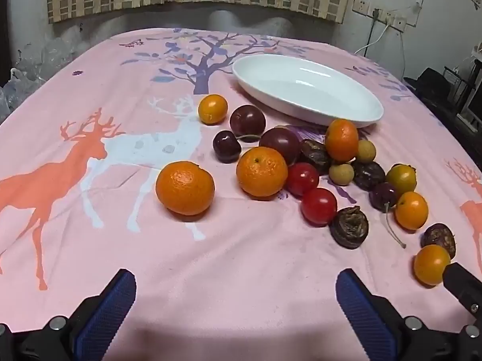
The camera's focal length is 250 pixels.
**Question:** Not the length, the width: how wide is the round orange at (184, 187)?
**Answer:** 4.4 cm

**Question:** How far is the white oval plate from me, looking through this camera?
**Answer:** Roughly 38.6 cm.

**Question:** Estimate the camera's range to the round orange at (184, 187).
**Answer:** 17.1 cm.

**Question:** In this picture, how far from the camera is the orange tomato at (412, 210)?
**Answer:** The depth is 19.1 cm.

